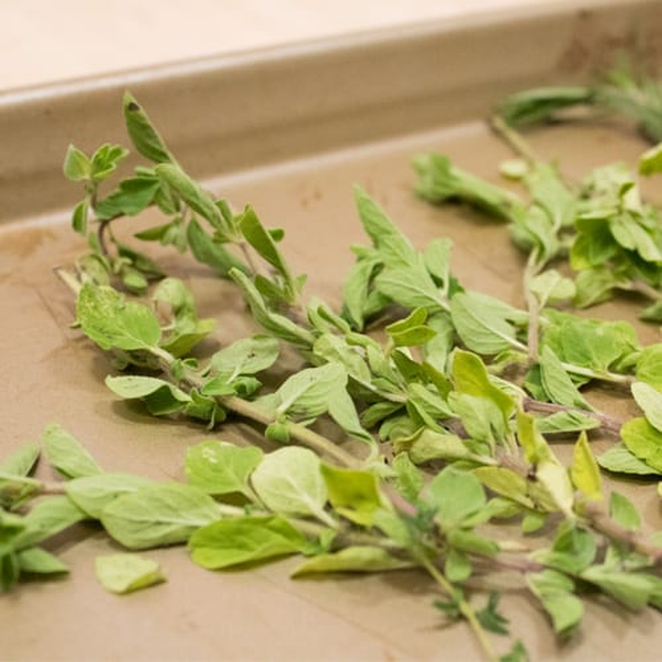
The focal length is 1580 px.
Input: Of the spot at <653, 325> and the small green leaflet at <244, 542>, which lies nearer to the camera?
Output: the small green leaflet at <244, 542>
Input: Of the spot at <539, 498> and the spot at <550, 221>, which lies nearer to the camera?
Output: the spot at <539, 498>
Input: Checking: how far is the spot at <560, 229> from my camera right now? Use cm.
Output: roughly 42 cm
